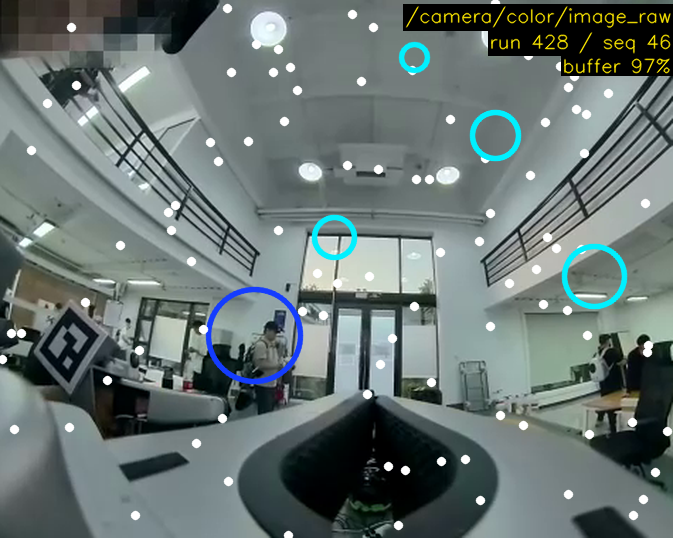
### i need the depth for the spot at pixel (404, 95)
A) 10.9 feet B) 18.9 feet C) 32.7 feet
A) 10.9 feet

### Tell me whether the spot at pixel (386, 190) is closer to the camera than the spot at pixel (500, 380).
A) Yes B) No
B) No

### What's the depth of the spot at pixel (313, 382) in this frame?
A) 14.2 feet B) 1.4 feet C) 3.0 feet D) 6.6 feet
A) 14.2 feet

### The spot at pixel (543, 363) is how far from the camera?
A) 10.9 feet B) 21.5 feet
A) 10.9 feet

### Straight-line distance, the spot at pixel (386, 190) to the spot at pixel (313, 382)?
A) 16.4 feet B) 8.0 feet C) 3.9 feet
A) 16.4 feet

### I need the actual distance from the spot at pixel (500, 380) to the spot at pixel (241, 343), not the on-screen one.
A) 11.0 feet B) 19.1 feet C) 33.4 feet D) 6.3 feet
B) 19.1 feet

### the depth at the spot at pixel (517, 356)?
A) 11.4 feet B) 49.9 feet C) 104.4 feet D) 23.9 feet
A) 11.4 feet

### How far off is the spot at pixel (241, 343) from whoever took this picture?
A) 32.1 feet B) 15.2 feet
B) 15.2 feet

